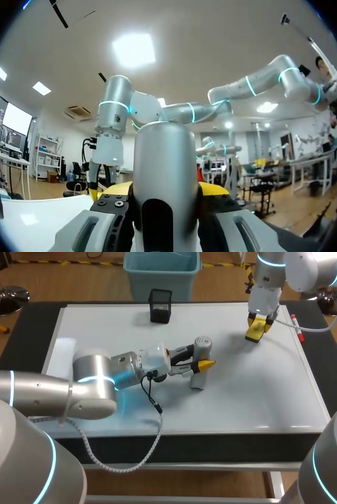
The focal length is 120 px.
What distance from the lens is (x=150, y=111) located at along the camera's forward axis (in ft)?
1.267

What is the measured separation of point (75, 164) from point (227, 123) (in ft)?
21.345

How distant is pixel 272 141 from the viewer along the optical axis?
3.768 meters

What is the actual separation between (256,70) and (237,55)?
65.8 centimetres

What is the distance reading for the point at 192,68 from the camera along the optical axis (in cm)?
213.6

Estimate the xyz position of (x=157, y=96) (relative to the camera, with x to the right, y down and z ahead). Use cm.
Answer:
(-28.1, -73.3, 300.5)

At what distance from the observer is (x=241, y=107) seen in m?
3.327

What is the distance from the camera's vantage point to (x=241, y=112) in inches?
140.38

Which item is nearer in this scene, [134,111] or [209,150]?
[134,111]

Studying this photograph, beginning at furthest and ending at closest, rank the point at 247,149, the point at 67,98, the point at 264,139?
the point at 247,149, the point at 264,139, the point at 67,98

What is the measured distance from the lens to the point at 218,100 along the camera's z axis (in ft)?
1.770

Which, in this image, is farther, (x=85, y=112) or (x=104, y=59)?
(x=85, y=112)

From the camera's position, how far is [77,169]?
3888 millimetres

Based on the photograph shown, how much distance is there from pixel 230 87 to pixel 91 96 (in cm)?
328.1

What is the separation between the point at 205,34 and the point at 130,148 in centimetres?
502.4

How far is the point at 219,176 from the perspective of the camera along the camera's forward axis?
168.64 inches

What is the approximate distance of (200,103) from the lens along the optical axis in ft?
1.726

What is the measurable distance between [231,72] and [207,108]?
2.173 m

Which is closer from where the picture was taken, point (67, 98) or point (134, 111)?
point (134, 111)

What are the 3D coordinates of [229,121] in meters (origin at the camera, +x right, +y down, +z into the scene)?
(2.301, -0.205, 4.181)

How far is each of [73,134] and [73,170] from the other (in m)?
1.572

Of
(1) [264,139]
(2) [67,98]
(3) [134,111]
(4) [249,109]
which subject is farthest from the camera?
(1) [264,139]

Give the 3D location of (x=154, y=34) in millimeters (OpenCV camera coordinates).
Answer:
(-206, -1362, 1432)
